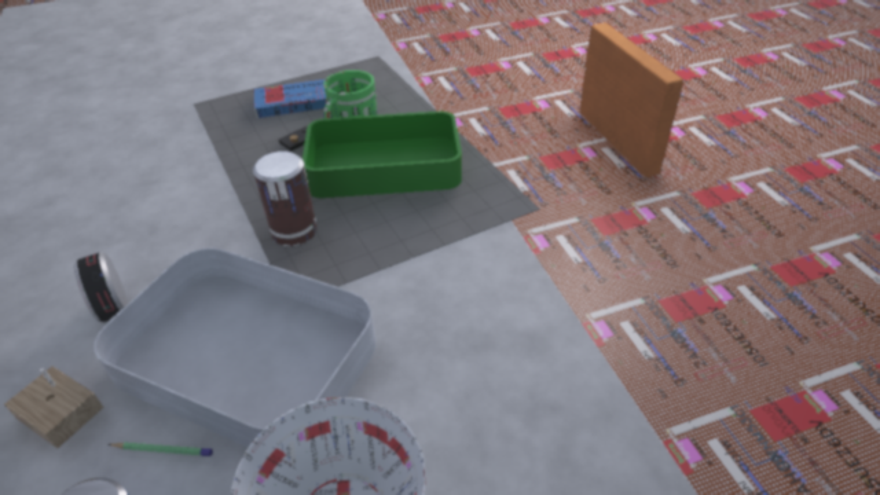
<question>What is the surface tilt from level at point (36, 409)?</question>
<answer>0°</answer>
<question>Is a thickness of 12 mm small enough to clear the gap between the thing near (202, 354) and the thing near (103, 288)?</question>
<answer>Yes</answer>
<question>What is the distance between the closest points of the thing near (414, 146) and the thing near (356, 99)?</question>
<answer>8 mm</answer>
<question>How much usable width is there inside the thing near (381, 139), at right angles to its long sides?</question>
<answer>138 mm</answer>
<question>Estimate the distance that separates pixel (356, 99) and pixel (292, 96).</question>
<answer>175 mm</answer>
